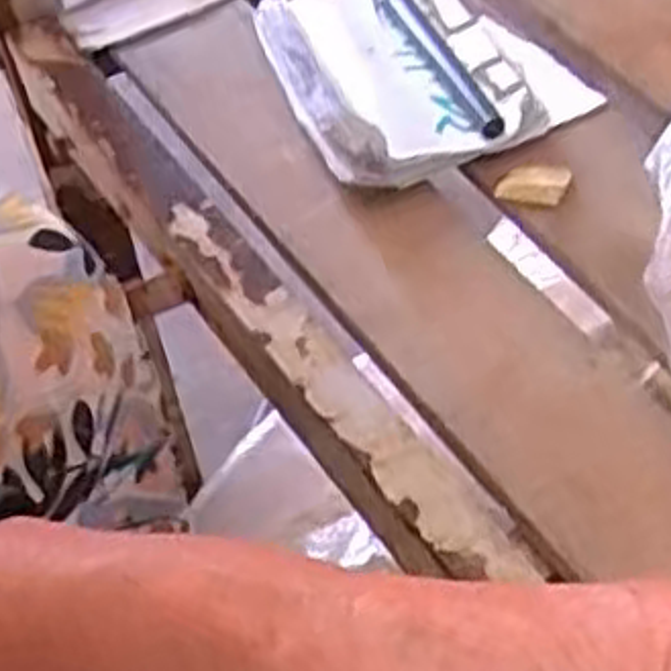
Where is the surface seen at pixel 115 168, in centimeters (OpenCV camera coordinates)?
(-8.1, -6.1, 47.9)

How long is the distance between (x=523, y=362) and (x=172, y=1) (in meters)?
0.235

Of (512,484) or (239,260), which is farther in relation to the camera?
(239,260)

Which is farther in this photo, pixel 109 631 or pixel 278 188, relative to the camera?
pixel 278 188

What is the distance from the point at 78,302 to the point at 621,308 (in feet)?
0.581

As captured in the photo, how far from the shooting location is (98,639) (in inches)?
9.74

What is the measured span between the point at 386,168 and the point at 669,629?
240mm

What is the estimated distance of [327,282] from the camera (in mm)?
428

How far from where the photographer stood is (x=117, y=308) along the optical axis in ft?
1.168

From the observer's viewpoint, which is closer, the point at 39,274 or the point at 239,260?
the point at 39,274

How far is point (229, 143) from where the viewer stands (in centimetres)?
48.1

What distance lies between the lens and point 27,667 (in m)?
0.251

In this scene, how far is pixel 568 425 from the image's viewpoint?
0.386 m

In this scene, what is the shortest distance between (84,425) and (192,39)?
0.236m

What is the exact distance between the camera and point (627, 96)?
476 millimetres

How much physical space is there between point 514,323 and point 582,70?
0.129 m

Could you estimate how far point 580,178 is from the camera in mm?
445

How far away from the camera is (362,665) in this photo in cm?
23.5

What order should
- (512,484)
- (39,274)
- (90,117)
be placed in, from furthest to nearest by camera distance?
(90,117)
(512,484)
(39,274)

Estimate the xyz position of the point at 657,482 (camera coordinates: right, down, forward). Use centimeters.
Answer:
(9.5, 4.3, 37.1)

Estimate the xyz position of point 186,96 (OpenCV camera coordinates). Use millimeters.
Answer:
(-58, -93, 507)

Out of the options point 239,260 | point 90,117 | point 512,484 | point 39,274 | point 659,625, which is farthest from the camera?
point 90,117

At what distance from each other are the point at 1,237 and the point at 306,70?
174 millimetres
